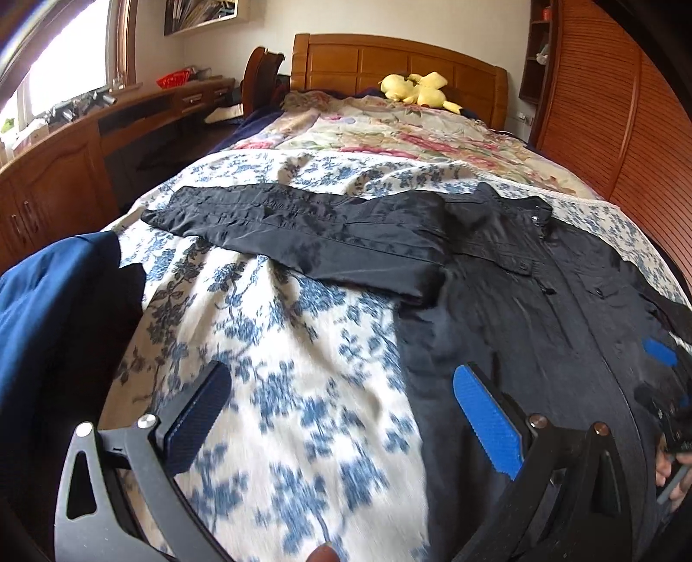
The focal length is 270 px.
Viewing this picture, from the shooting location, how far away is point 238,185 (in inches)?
15.06

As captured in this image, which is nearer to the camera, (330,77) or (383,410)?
(383,410)

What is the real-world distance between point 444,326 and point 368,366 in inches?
2.73

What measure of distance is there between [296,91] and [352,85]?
15.42 inches

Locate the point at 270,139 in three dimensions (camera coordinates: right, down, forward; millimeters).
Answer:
(-208, -422, 654)

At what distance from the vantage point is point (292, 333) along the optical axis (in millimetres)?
200

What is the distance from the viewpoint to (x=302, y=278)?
25.9 cm

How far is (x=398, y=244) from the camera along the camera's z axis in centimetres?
26.9

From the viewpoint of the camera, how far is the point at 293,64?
47.43 inches

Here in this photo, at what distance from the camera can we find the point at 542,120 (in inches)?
40.88

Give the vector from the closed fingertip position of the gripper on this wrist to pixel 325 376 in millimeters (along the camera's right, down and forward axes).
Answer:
(-13, 27, 50)

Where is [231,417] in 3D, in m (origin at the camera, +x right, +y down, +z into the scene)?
(-0.076, 0.087, 0.153)

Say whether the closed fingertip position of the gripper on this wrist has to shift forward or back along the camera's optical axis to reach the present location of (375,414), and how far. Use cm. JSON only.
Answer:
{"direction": "forward", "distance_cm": 3.7}

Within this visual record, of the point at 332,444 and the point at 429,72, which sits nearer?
the point at 332,444

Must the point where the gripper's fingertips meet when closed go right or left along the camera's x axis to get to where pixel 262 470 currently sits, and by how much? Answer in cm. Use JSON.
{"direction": "left", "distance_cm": 4.9}

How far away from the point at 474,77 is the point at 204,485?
2.090m

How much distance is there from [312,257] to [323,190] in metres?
0.191

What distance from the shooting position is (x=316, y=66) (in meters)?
1.219

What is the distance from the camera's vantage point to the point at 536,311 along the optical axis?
0.240 meters

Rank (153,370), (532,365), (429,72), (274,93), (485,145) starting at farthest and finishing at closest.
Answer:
(429,72)
(274,93)
(485,145)
(532,365)
(153,370)

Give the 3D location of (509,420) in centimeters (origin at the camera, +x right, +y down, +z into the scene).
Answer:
(5.3, 4.2, 6.5)

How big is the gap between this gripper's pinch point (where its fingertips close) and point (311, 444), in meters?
0.068

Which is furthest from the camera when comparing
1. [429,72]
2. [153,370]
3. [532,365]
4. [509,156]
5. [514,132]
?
[514,132]

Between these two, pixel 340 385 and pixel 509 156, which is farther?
pixel 509 156

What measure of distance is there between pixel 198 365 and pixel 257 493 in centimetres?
10.6

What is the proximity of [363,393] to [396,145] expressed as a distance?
0.717 metres

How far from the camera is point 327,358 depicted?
0.655 ft
